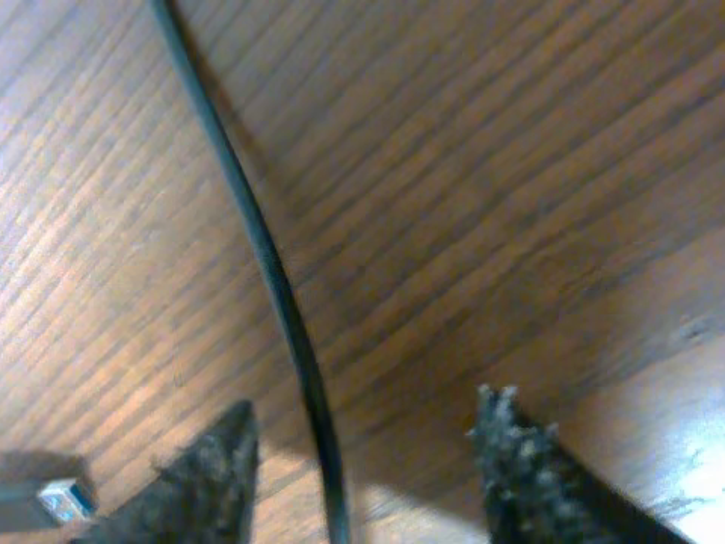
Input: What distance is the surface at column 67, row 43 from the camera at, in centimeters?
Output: 13.6
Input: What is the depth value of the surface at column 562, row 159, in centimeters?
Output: 9.1
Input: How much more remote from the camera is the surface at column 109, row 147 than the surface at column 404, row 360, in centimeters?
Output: 2.8
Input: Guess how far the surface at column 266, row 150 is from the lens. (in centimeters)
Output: 11.4
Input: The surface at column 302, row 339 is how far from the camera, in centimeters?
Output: 11.2
